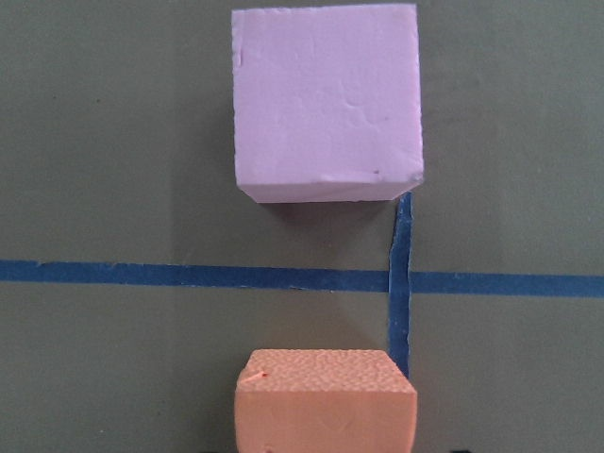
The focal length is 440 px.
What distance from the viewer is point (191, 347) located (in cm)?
20.0

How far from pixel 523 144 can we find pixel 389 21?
0.319ft

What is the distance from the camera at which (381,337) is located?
7.87 inches

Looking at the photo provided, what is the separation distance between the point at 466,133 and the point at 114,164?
16.5 centimetres

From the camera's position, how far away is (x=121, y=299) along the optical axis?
202mm

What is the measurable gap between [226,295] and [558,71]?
0.188 metres

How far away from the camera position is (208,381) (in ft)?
0.655

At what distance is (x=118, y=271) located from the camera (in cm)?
20.2

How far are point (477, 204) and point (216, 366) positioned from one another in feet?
0.462

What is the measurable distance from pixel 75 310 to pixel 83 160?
0.070 meters

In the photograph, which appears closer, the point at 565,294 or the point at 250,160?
the point at 250,160

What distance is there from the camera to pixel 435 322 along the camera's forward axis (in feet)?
0.657

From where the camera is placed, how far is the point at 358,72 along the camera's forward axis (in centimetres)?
14.8

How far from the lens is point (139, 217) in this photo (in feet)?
0.669

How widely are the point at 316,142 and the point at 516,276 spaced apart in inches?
4.69

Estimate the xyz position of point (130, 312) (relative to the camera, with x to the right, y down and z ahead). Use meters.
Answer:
(-0.079, 0.038, 0.201)

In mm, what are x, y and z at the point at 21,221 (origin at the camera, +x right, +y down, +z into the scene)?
(-131, -4, 204)

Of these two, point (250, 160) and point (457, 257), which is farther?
point (457, 257)

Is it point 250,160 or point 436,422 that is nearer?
point 250,160

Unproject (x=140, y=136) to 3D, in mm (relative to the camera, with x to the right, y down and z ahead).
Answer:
(-76, -44, 206)

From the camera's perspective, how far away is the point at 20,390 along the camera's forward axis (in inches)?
7.87
